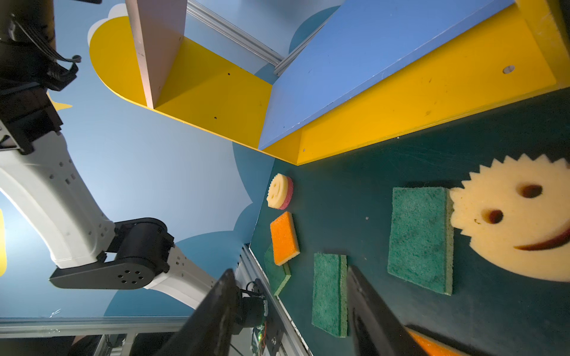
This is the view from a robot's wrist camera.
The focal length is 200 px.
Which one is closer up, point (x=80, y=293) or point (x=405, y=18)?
Closer: point (x=405, y=18)

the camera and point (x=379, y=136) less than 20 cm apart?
No.

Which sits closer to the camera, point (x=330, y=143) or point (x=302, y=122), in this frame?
Going with point (x=302, y=122).

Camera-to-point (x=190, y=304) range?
Roughly 40.8 cm from the viewpoint.

